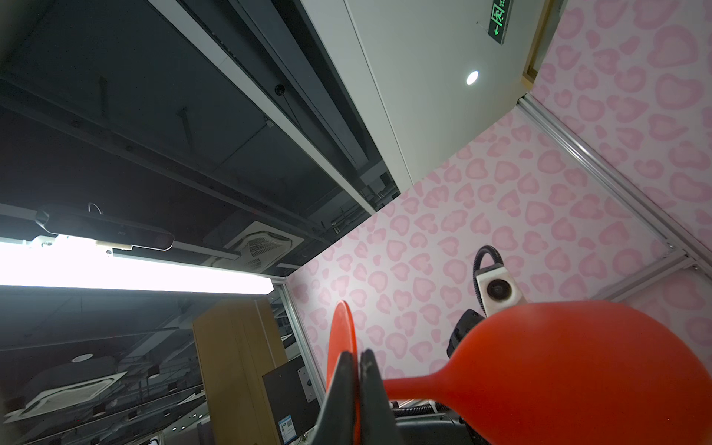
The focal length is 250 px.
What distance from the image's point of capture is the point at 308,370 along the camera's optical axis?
0.836m

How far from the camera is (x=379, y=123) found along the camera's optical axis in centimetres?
224.3

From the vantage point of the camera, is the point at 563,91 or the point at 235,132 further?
the point at 235,132

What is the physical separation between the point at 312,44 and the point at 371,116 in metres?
0.688

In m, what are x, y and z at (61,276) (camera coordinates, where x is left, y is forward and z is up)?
(0.461, 0.391, -0.077)

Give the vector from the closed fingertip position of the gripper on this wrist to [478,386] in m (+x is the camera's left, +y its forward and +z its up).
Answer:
(-0.051, 0.005, -0.010)

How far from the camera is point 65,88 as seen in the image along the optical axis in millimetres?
1635

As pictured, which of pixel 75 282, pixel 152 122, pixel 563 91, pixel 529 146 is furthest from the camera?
pixel 152 122

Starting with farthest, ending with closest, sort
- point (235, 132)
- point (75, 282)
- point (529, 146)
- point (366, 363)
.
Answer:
point (235, 132), point (529, 146), point (75, 282), point (366, 363)

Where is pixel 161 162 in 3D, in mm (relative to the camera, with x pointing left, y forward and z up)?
(1369, 1774, 406)

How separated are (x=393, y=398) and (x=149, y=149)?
7.332ft

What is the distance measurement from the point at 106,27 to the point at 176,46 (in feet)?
1.150

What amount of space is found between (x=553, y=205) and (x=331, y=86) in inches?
83.00

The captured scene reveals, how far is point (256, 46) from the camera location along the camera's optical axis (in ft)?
6.558

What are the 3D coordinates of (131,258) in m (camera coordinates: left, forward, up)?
(0.441, 0.492, -0.064)

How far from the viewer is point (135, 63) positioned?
5.644 ft

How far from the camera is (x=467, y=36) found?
75.72 inches

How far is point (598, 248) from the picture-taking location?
66.7 cm

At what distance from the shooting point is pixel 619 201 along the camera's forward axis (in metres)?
0.667

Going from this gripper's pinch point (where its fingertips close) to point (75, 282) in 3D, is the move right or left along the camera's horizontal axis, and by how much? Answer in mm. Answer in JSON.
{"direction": "left", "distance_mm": 455}

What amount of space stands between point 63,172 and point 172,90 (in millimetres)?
958

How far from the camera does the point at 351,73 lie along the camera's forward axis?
5.738 ft

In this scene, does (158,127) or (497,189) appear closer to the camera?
(497,189)

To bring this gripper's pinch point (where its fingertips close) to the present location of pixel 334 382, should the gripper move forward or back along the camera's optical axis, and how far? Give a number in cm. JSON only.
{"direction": "back", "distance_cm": 1.7}

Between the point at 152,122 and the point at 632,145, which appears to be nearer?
the point at 632,145

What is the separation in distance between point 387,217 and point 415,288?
0.252 metres

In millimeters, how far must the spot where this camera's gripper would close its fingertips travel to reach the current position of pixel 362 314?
797
